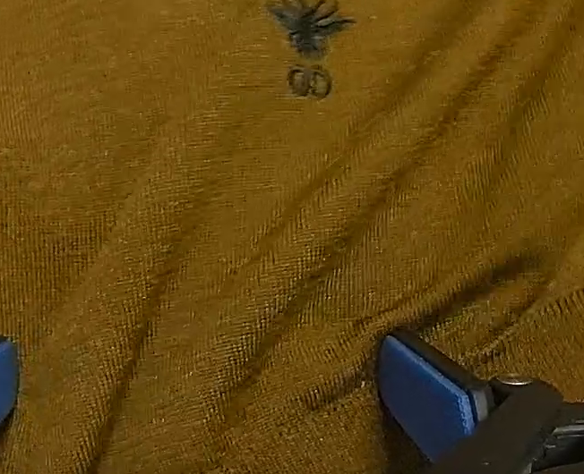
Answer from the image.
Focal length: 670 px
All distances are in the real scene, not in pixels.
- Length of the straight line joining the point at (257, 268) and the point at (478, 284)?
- ~6 cm
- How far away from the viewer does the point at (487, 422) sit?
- ~9 cm
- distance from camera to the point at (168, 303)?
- ~15 cm
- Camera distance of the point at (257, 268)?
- ~16 cm
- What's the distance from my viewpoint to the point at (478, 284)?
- ~16 cm
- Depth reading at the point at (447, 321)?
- ~16 cm
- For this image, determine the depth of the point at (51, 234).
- ~15 cm
